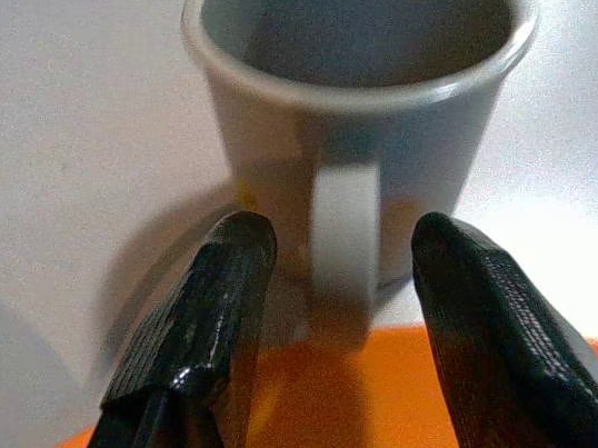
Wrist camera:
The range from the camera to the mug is 0.095m.
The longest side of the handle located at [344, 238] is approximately 0.038m.
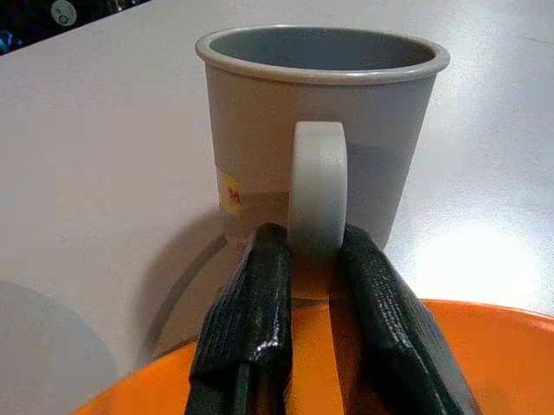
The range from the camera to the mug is 0.094m.
